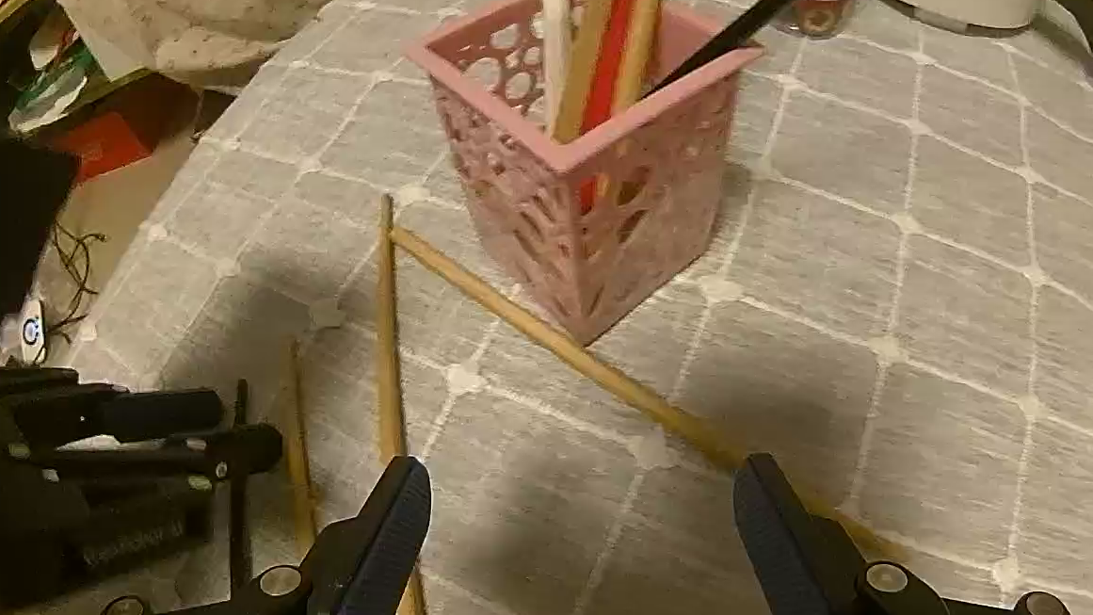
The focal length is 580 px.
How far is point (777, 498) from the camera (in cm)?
9.6
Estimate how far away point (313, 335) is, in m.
0.22
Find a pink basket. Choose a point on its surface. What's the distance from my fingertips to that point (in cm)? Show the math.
Where the fingertips would meet: at (589, 477), depth ~ 12.9 cm
Pink basket: at (588, 264), depth ~ 17.0 cm
Ahead = object depth - fingertip depth = 17.0 - 12.9 = 4.1 cm
Right of the fingertips ~ 0.0 cm
Down from the fingertips ~ -5.2 cm
Total distance = sqrt(ahead**2 + right**2 + down**2) = sqrt(4.1**2 + 0.0**2 + (-5.2)**2) = 6.6 cm
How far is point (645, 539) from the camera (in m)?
0.17
